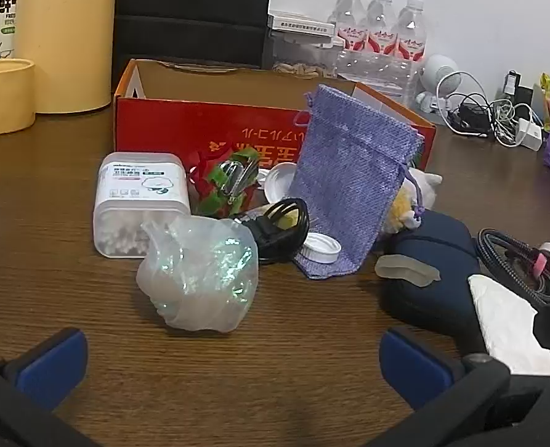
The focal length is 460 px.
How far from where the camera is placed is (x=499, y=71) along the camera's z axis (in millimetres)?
900

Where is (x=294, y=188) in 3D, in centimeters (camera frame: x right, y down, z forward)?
(1.6, -2.9, 37.8)

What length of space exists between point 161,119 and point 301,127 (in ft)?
0.433

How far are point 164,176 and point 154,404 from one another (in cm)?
16.7

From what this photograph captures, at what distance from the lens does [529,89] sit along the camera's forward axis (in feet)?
2.840

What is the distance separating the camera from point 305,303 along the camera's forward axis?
0.285 metres

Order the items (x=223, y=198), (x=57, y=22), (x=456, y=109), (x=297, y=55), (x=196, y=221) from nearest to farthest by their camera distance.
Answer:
(x=196, y=221), (x=223, y=198), (x=57, y=22), (x=297, y=55), (x=456, y=109)

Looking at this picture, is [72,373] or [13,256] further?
[13,256]

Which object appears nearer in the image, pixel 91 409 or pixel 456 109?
pixel 91 409

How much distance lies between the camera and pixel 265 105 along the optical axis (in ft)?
2.112

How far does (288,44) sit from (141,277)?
0.566 m

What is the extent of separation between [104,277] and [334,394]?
156mm

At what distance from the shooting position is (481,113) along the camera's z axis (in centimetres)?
84.6

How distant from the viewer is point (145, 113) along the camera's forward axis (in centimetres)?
39.3

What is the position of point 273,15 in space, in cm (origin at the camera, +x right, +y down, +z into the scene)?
(0.2, -31.1, 64.2)

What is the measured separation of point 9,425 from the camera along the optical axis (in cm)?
6.3

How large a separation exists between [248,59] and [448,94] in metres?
0.416

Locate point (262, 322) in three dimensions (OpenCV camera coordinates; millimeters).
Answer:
(-7, 57, 262)

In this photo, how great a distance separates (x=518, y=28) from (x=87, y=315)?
1.018 m

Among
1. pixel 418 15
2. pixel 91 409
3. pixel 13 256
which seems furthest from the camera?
pixel 418 15

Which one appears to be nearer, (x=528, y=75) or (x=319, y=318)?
(x=319, y=318)

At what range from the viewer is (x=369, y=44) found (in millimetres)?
781

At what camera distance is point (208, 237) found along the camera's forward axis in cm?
23.2
